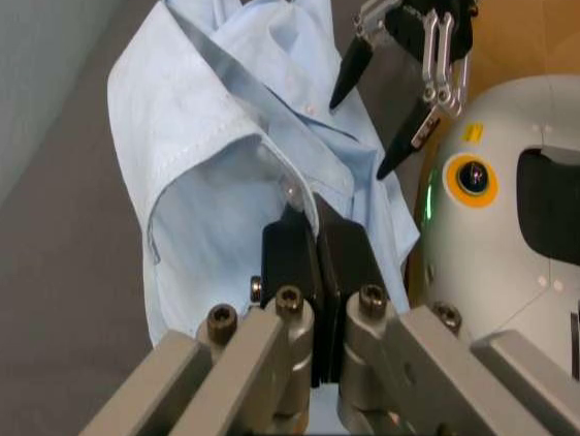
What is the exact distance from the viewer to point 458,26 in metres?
0.276

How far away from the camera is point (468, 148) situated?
66.5 centimetres

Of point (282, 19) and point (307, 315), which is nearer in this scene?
point (307, 315)

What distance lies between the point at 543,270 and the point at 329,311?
59.3cm

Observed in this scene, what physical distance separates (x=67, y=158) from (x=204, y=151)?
0.461 meters

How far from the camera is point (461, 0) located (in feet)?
0.903

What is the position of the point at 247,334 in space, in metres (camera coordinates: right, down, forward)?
(-0.010, 0.021, 0.079)

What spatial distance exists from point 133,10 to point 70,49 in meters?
0.133

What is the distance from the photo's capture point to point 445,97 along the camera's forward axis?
273 mm

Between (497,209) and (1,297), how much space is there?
0.747m

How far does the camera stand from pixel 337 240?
119 millimetres

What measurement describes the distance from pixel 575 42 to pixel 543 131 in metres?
0.631

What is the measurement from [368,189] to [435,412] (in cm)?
26.5

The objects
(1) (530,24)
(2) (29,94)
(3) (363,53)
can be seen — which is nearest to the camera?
(3) (363,53)

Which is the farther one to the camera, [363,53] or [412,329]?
[363,53]

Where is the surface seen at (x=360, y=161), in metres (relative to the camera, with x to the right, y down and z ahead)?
(0.069, -0.042, 0.334)

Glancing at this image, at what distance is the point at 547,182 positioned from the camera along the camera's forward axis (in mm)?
617

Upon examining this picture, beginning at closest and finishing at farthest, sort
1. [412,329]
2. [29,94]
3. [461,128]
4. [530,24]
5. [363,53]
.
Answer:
[412,329] → [363,53] → [29,94] → [461,128] → [530,24]

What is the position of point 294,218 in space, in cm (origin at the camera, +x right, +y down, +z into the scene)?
(0.2, 0.0, 12.9)

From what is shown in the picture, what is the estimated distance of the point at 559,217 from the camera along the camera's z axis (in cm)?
58.7

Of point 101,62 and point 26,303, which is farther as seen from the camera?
point 101,62

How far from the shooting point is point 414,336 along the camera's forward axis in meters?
0.076

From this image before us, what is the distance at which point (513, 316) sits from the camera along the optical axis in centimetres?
53.3
